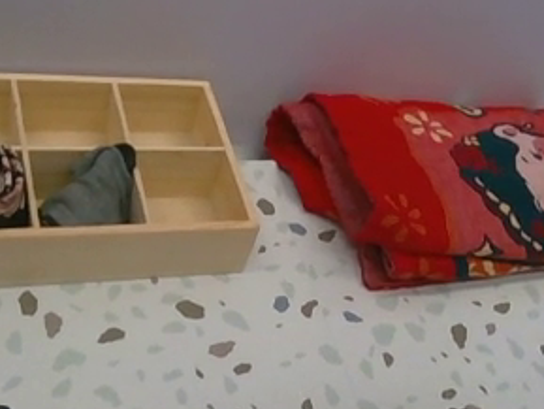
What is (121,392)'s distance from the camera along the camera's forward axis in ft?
1.52

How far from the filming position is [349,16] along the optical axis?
0.63 m

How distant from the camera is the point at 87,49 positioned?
575 mm

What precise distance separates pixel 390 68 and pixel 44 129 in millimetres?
306

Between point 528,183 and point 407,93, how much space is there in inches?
5.53

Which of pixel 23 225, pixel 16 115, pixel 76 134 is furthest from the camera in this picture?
pixel 76 134

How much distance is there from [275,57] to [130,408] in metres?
0.32

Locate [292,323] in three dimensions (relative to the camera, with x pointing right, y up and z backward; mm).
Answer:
(15, -89, -542)

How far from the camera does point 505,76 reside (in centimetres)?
73.4

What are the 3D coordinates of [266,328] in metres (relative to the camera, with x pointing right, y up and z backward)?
(-0.004, -0.091, -0.531)

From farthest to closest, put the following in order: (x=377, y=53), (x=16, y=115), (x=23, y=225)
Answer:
1. (x=377, y=53)
2. (x=16, y=115)
3. (x=23, y=225)

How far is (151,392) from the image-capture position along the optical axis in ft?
1.54

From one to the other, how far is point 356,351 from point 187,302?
0.13 meters

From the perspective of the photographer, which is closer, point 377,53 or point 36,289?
point 36,289

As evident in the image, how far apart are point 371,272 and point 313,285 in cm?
5.0

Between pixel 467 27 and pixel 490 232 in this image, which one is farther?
pixel 467 27

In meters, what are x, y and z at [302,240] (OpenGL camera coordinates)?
(0.024, -0.030, -0.604)

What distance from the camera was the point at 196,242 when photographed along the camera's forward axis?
1.703 feet

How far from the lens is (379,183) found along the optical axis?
576mm

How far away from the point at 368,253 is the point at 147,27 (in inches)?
9.59

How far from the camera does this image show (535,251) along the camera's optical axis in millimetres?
615

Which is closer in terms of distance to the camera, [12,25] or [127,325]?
[127,325]

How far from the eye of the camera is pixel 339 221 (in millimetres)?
630
